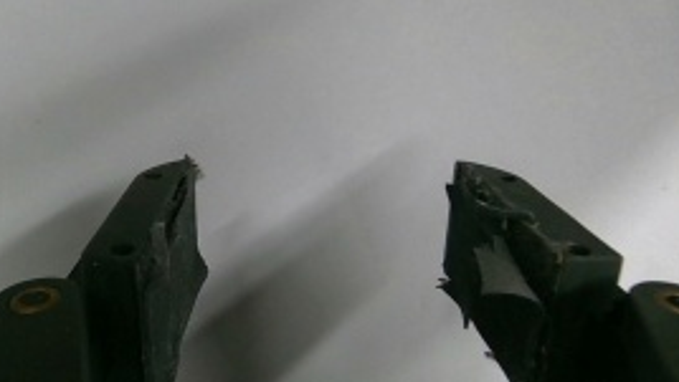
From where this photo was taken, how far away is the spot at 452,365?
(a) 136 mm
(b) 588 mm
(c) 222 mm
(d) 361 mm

(a)

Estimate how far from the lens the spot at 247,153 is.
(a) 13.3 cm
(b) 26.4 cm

(a)

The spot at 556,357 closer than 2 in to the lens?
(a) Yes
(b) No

(b)

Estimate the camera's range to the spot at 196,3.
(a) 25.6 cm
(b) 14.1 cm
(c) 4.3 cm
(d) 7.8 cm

(b)

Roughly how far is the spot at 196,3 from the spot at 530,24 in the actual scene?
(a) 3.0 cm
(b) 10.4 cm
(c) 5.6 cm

(b)

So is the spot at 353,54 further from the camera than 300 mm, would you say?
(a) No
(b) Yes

(a)

